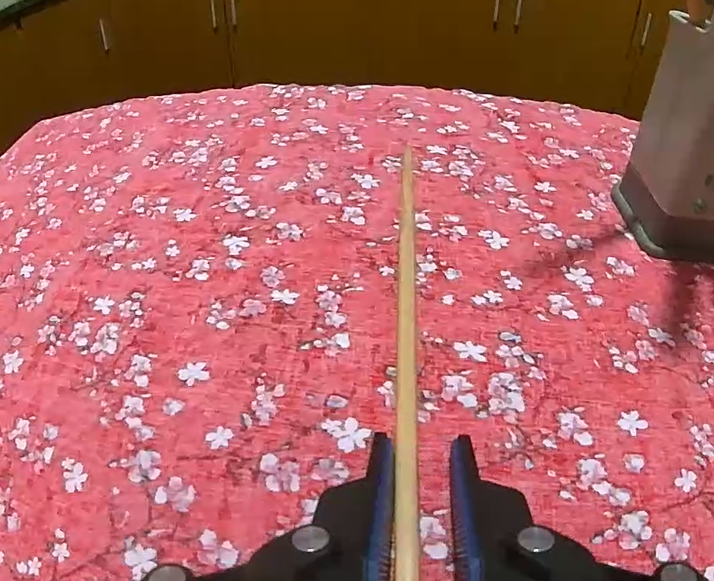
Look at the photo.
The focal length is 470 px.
Which is nearer to us in this shot, point (475,181) or point (642,555)?
Point (642,555).
Please report the distance between the lens and point (424,33). Roughly is fine.
I'd say 45 inches.
Which one is more in the foreground, point (442,347) or point (245,146)?
Point (442,347) is in front.
How far does point (418,357) lie from the point of view of this shot? Roughly is fine.
Somewhere near 6 inches.
